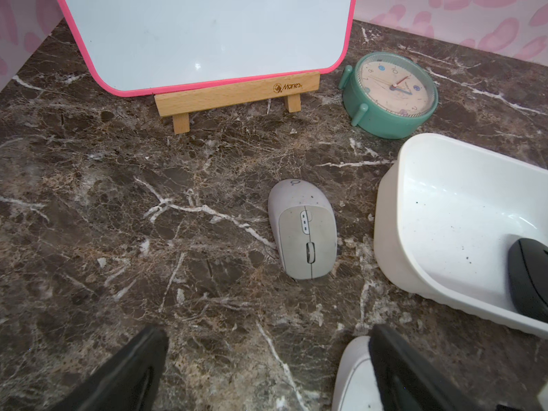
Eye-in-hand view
Q1. Distance of the point at <123, 132> from the lens?
1: 10.8 in
2: 20.3 in
A1. 1: 10.8 in

Q2. Using depth, how far is the point at <351, 285> from the point at <12, 79>?
1: 9.4 in
2: 72.8 in
3: 36.8 in
4: 18.6 in
A2. 4: 18.6 in

Q3. how far away is the point at <104, 47> from the camera in this shot
1: 8.4 in
2: 4.0 in
A3. 1: 8.4 in

